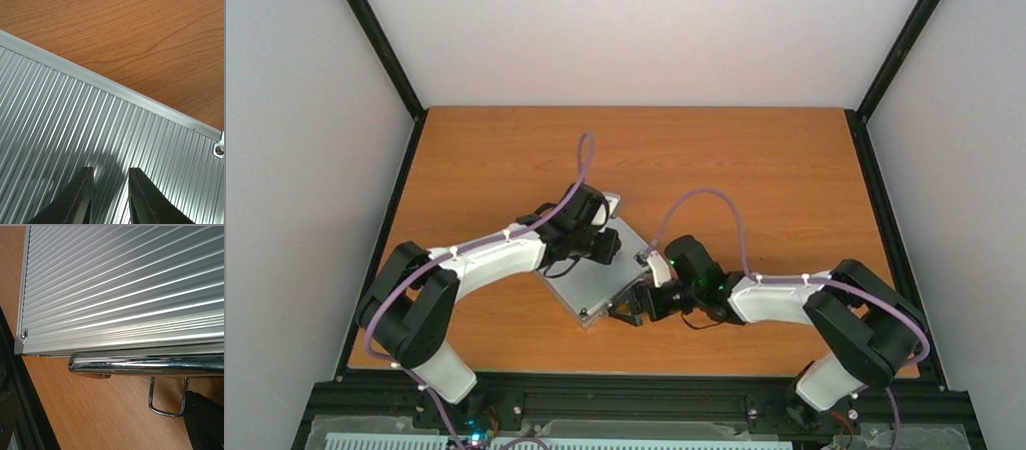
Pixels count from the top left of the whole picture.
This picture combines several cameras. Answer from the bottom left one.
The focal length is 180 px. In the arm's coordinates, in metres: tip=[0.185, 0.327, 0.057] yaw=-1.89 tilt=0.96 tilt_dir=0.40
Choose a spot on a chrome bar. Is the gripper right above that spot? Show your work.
Chrome bar: at (149, 364)
Where the gripper would land: (146, 396)
Offset right in the picture: about 0.035 m
Offset up in the picture: about 0.018 m
Picture right, in the arm's axes = (cos(yaw), sin(yaw)) = (cos(-1.89), sin(-1.89)) = (-0.314, -0.949)
Picture up, in the arm's axes = (-sin(yaw), cos(yaw)) = (0.949, -0.314)
Move = offset right * picture right + offset up * picture up = 0.035 * (-0.314, -0.949) + 0.018 * (0.949, -0.314) = (0.006, -0.039) m
Goal = tip + move = (0.185, 0.327) + (0.006, -0.039) = (0.191, 0.288) m
Distance to move = sqrt(0.006^2 + (-0.039)^2) = 0.039 m
Lined up (within 0.02 m)? 0.039 >= 0.02, so no
